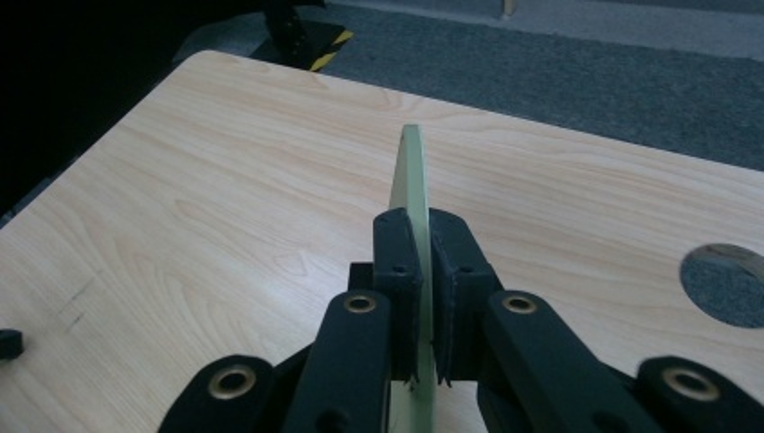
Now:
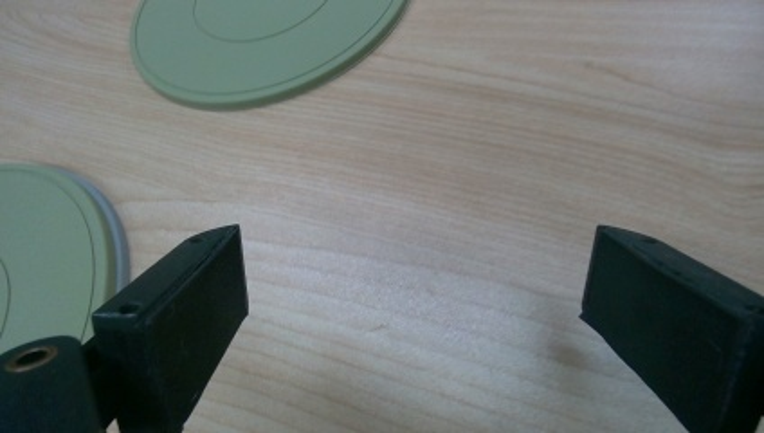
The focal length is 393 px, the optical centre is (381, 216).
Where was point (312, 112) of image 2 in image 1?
out of view
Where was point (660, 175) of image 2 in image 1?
out of view
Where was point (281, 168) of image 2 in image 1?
out of view
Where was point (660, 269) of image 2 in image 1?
on the gripper
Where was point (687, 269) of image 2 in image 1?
on the gripper
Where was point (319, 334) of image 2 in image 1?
out of view
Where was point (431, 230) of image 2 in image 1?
out of view
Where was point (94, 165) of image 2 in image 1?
out of view
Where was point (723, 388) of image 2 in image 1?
on the gripper
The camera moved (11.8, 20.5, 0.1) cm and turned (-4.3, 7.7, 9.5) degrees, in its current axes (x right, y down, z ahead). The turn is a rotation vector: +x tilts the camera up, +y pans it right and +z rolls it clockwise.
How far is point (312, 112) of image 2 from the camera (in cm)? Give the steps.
Match in image 1: out of view, so can't triangulate
Depth by eye ≈ 17.3 cm
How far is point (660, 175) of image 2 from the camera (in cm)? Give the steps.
Match in image 1: out of view, so can't triangulate
Depth by eye ≈ 13.3 cm
